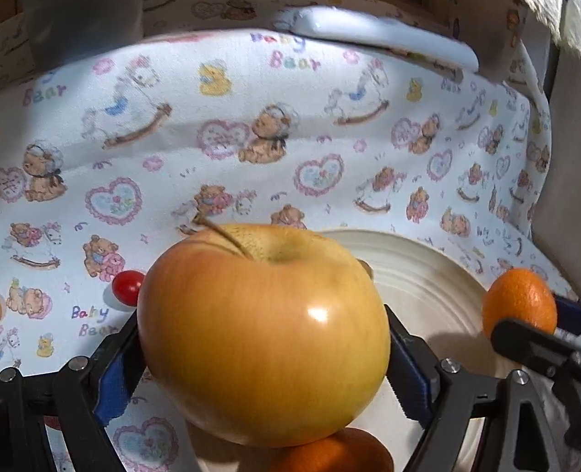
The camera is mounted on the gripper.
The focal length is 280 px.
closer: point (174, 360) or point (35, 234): point (174, 360)
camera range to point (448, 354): 15 cm
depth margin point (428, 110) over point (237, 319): 11 cm
